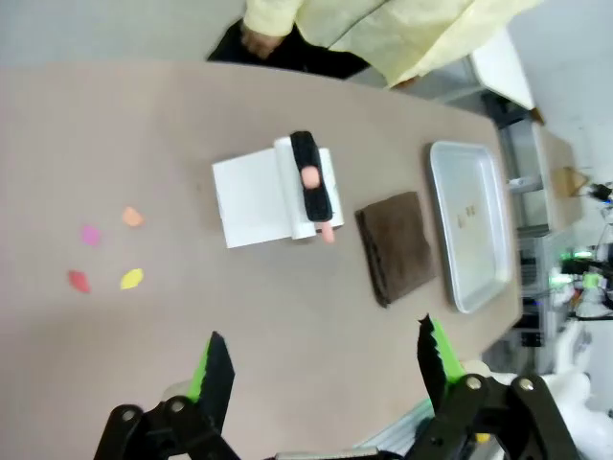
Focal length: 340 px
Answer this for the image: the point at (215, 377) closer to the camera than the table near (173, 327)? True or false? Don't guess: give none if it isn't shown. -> true
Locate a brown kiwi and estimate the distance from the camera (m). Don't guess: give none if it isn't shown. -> none
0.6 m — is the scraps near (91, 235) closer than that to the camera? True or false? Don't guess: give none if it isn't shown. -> true
